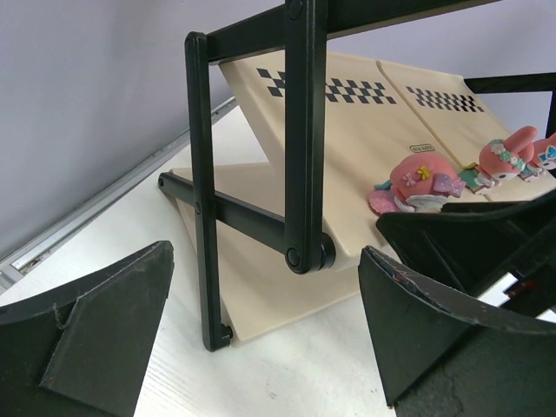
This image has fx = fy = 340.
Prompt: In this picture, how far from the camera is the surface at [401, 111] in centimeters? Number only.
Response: 39.7

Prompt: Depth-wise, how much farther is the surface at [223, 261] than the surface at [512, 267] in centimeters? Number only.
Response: 25.1

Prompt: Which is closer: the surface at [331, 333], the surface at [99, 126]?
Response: surface at [99, 126]

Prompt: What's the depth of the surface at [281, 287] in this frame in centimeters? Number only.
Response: 43.3

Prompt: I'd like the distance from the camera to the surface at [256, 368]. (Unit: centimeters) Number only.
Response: 38.8

